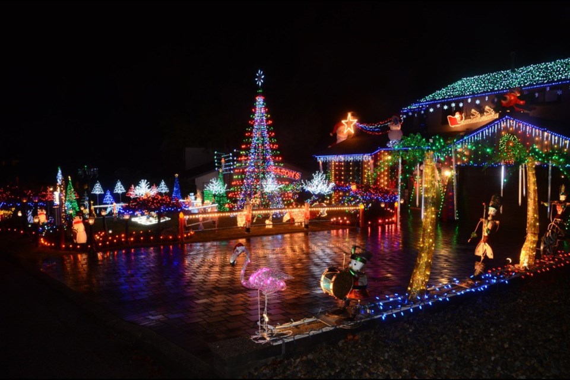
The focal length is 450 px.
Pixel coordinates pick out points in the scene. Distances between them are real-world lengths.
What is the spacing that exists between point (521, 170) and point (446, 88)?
1173 centimetres

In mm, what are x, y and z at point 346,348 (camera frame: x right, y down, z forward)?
(754, 1942, 5578)

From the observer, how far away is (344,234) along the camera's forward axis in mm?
16359

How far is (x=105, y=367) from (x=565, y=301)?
7265 millimetres

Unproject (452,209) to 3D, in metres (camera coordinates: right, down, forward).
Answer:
(7.13, 0.85, 19.39)

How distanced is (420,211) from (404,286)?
597 inches

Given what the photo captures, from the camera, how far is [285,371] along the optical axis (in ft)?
16.4

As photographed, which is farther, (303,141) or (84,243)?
(303,141)

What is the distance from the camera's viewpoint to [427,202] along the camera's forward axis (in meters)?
7.42

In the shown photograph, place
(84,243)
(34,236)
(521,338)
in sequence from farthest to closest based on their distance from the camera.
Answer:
(34,236) > (84,243) > (521,338)

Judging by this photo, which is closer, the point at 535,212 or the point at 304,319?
the point at 304,319

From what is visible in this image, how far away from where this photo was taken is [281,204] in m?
20.9

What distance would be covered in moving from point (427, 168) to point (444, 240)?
7807 millimetres

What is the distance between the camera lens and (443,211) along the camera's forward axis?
19469 millimetres

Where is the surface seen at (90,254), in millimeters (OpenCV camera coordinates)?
(-5504, 1823, 12867)

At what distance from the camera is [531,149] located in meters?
9.62

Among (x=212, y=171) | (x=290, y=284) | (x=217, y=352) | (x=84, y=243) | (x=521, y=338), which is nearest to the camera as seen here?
(x=217, y=352)

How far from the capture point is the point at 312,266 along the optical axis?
11.0 m

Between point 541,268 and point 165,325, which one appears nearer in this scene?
point 165,325

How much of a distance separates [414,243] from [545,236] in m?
3.78

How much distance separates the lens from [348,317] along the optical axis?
19.9 feet

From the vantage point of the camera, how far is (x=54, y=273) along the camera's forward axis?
10.6 metres

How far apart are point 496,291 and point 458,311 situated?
5.44 feet
